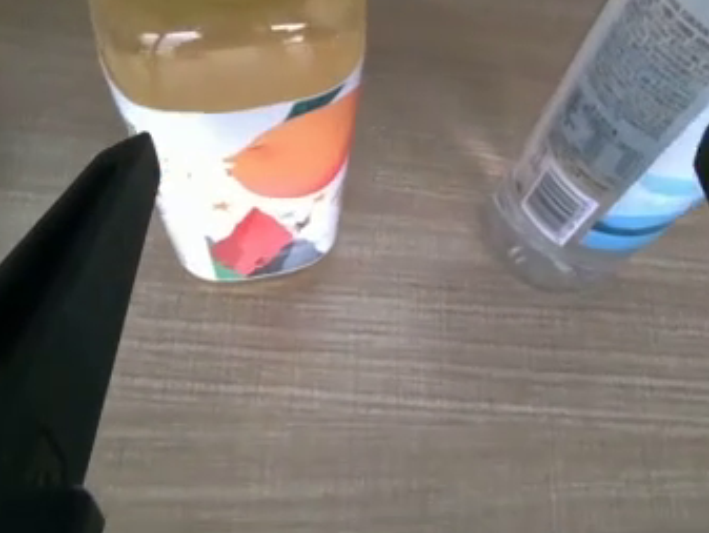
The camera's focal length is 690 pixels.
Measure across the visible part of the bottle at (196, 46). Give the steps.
True size ≈ 5.8 cm
Edges: (99, 46), (362, 46)
Size in pixels = 362 - 99 = 263 px
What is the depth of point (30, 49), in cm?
29.9
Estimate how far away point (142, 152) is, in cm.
11.4
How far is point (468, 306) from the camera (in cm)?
27.5
